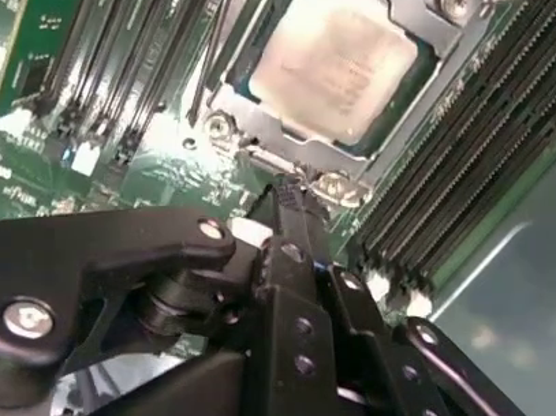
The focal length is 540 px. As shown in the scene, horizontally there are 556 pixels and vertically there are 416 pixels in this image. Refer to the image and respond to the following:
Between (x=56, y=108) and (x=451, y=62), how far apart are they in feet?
0.43

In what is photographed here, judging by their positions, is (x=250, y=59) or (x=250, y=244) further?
(x=250, y=59)

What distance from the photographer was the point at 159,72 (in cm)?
17.8

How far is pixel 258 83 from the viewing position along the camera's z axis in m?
0.17

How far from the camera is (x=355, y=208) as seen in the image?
207 mm

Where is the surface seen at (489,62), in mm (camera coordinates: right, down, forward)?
(69, -47, 183)

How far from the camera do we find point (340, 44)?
17.1cm

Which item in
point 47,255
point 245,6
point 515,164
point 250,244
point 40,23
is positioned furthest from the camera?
point 515,164

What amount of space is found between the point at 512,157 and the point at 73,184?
0.16m

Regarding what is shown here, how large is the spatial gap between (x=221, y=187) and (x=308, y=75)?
52 mm

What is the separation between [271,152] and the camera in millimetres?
189

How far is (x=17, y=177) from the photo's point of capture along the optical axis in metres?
0.20

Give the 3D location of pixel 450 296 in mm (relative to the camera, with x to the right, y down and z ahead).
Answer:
(70, 36, 222)

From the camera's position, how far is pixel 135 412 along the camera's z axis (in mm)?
65

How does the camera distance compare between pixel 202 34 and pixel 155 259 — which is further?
pixel 202 34

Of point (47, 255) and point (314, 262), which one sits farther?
point (314, 262)

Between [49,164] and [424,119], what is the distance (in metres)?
0.13

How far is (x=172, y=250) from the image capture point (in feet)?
0.33

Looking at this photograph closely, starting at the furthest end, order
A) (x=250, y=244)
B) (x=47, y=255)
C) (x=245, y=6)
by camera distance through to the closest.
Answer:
(x=245, y=6), (x=250, y=244), (x=47, y=255)

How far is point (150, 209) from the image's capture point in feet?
0.35

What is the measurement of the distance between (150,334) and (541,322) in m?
0.13

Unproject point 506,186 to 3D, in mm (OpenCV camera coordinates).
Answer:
(83, -8, 203)

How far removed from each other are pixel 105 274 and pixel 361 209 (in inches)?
5.35
